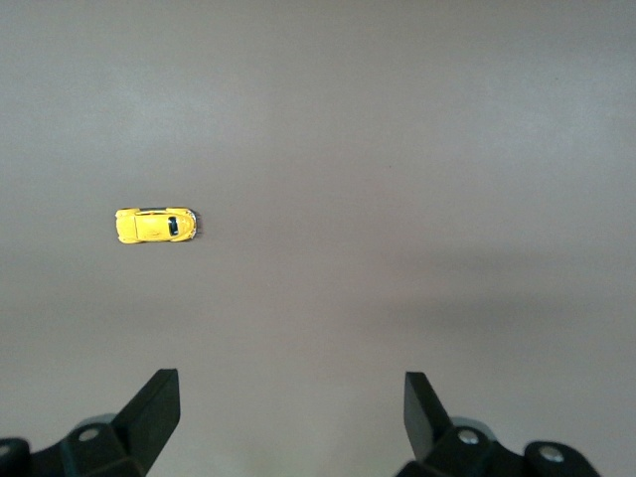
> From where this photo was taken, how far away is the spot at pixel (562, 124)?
51.0 cm
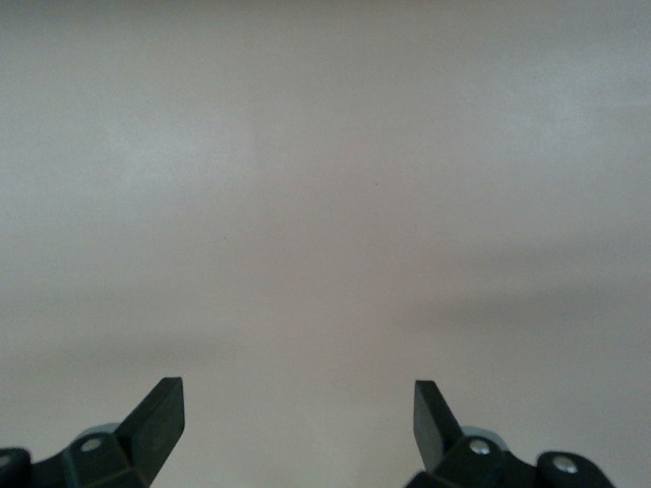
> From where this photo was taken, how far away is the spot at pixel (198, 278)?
57.0 cm
